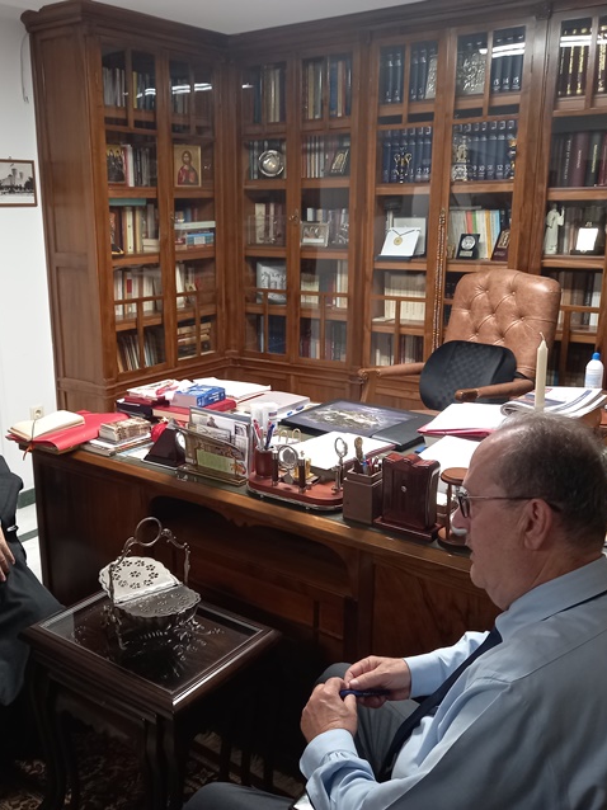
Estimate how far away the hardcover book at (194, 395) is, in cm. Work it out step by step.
Opposite edges: (171, 398), (225, 397)
Real size: about 19.9 cm
Size in the image = sqrt((225 - 171)^2 + (398 - 397)^2) = 54 px
Focal length: about 780 px
Depth = focal length * real size / size in the image = 780 * 19.9 / 54 = 287.4 cm
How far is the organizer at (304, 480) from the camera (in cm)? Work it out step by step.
Opposite edges: (248, 477), (342, 502)
Real size: about 26.8 cm
Size in the image = sqrt((342 - 248)^2 + (502 - 477)^2) = 97 px
Depth = focal length * real size / size in the image = 780 * 26.8 / 97 = 215.5 cm
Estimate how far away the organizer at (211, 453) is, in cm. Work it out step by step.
Opposite edges: (183, 449), (247, 466)
Real size: about 19.6 cm
Size in the image = sqrt((247 - 183)^2 + (466 - 449)^2) = 66 px
Depth = focal length * real size / size in the image = 780 * 19.6 / 66 = 231.6 cm
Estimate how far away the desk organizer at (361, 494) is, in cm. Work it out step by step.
Opposite edges: (362, 473), (362, 524)
Real size: about 13.0 cm
Size in the image = 524 - 473 = 51 px
Depth = focal length * real size / size in the image = 780 * 13.0 / 51 = 198.8 cm
